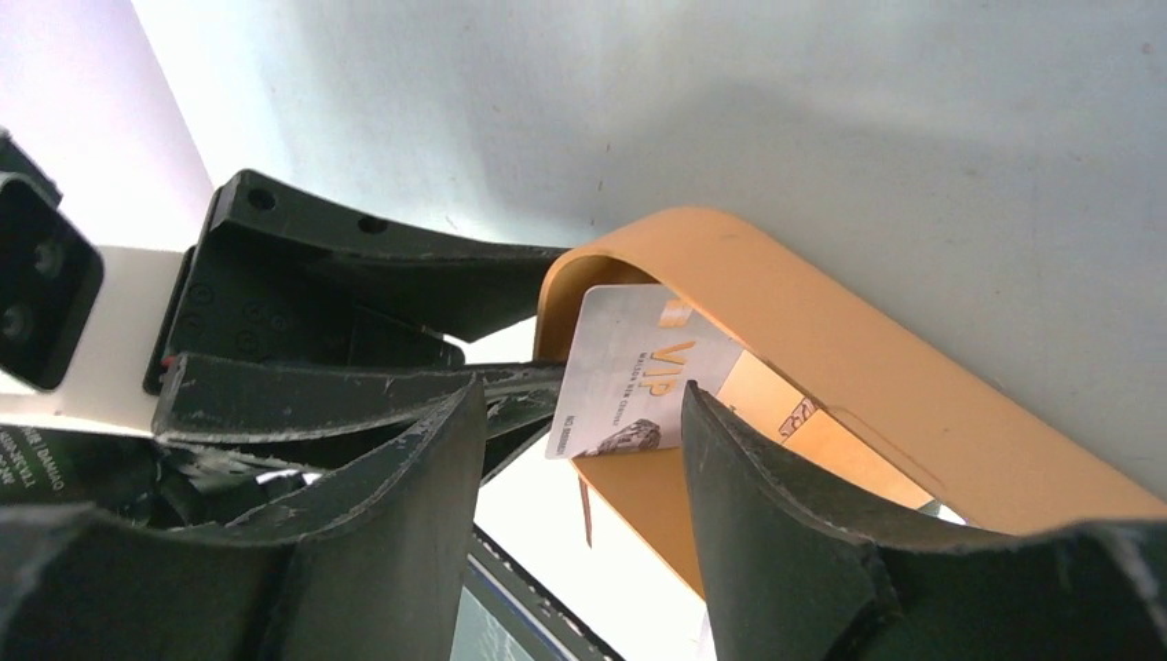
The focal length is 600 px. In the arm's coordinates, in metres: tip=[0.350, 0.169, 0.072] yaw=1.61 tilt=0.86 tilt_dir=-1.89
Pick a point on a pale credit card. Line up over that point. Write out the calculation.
Pale credit card: pixel (646, 343)
Going straight down, the gripper lands at: (680, 336)
Error right in the image ~ -0.005 m
Error up in the image ~ -0.001 m
Image right, in the arm's axes = (cos(yaw), sin(yaw)) = (cos(1.61), sin(1.61)) = (-0.039, 0.999)
Image up, in the arm's axes = (-sin(yaw), cos(yaw)) = (-0.999, -0.039)
Move = error right * image right + error up * image up = -0.005 * (-0.039, 0.999) + (-0.001) * (-0.999, -0.039) = (0.001, -0.005) m
Target = tip + move = (0.350, 0.169) + (0.001, -0.005) = (0.351, 0.164) m
Length of the move = sqrt(0.001**2 + (-0.005)**2) = 0.005 m
Lined up already (within 0.02 m)? 0.005 < 0.02, so yes
